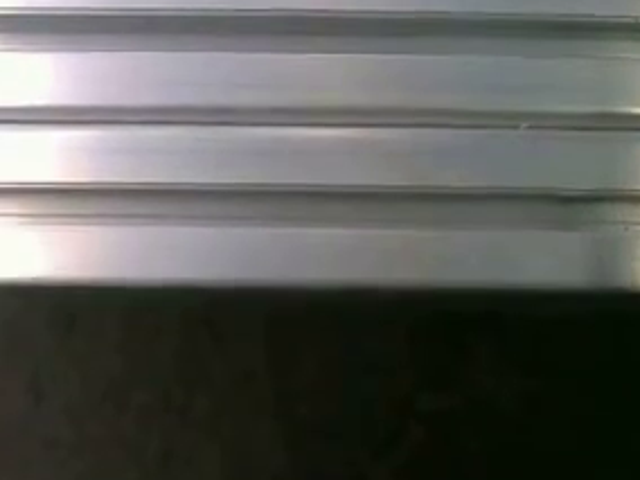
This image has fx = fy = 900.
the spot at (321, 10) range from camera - 21.3 cm
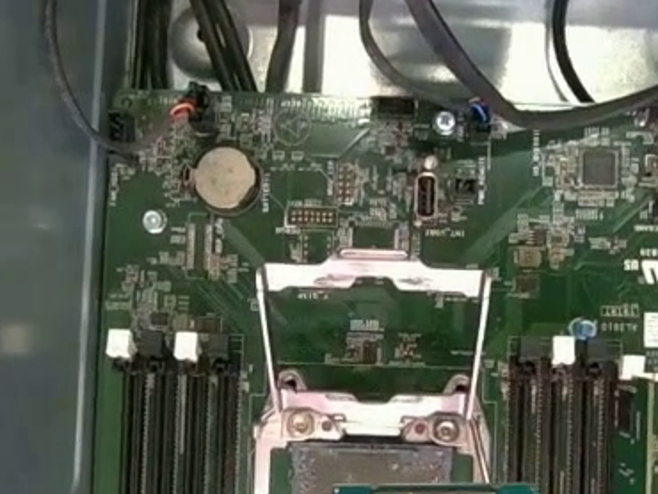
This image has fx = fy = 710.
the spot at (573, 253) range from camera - 22.6 cm
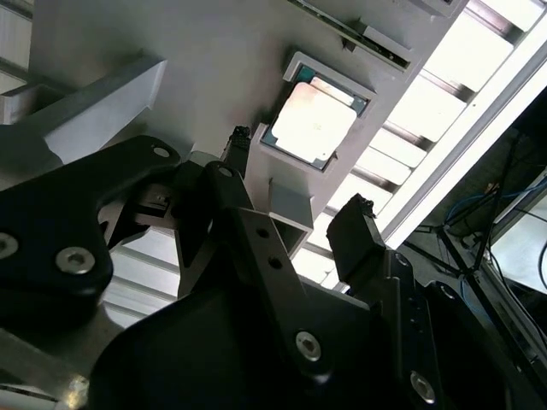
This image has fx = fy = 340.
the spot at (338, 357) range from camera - 7.0 cm
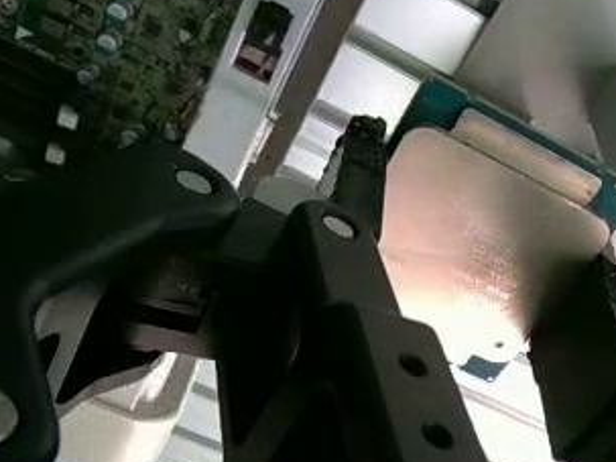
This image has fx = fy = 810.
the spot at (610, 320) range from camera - 13.1 cm
